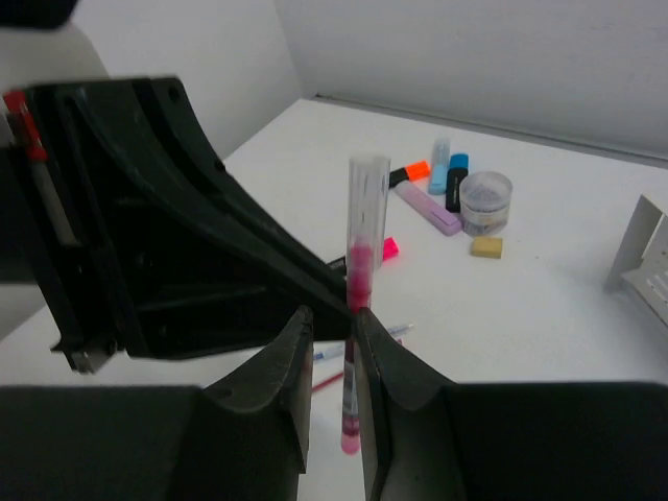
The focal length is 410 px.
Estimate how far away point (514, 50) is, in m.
0.596
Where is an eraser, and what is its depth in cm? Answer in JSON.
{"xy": [485, 245], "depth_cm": 47.1}
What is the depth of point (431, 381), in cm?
8.1
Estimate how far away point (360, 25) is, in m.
0.737
